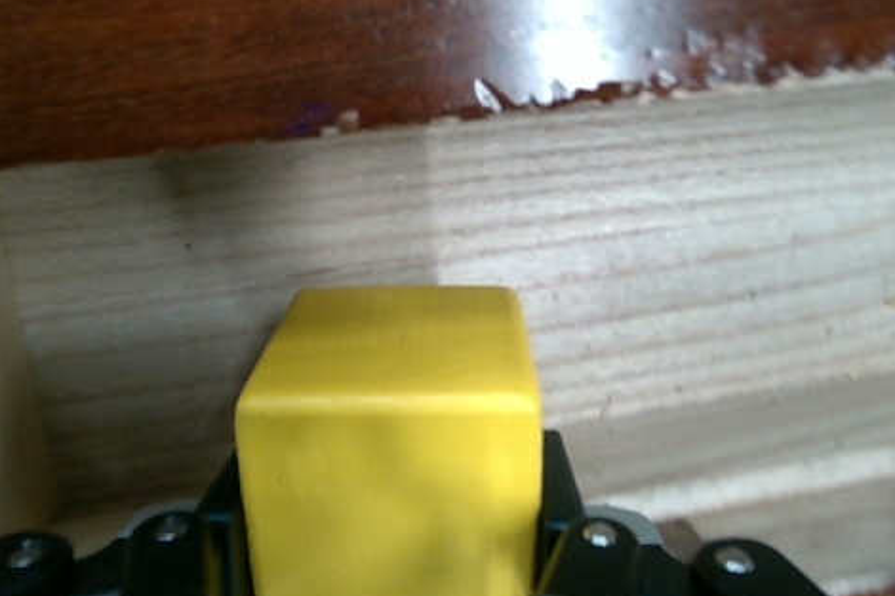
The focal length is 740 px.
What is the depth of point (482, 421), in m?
0.122
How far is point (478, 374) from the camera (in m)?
0.130
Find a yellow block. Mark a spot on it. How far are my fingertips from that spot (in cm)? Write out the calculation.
Where the fingertips would meet: at (409, 469), depth ≈ 16.4 cm
Yellow block: at (391, 406), depth ≈ 12.2 cm
Ahead = object depth - fingertip depth = 12.2 - 16.4 = -4.2 cm
Right of the fingertips ≈ 0.0 cm
Down from the fingertips ≈ -2.6 cm
Total distance = sqrt(ahead^2 + right^2 + down^2) = sqrt((-4.2)^2 + 0.0^2 + (-2.6)^2) = 4.9 cm
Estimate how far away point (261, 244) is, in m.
0.188
